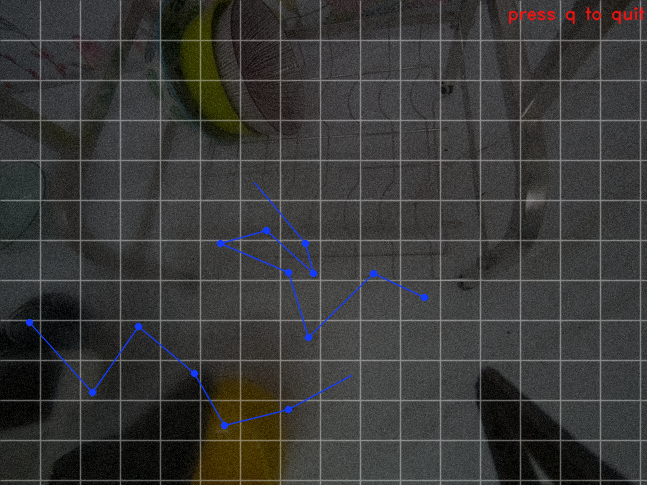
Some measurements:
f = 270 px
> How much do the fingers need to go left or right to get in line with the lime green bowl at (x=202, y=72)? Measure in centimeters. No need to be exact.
Left: 11 centimeters.
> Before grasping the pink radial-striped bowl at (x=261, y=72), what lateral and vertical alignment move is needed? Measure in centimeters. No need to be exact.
Left: 8 centimeters, up: 10 centimeters.
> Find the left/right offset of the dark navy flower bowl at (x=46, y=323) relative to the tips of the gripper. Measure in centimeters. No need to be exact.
Left: 32 centimeters.
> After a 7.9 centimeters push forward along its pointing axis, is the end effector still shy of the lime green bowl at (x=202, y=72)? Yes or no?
Yes.
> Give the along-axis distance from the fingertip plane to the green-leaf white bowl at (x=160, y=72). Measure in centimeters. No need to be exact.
19 centimeters.
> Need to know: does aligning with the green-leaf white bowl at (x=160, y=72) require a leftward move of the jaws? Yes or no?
Yes.
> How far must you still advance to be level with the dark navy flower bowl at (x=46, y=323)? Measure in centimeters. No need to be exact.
16 centimeters.
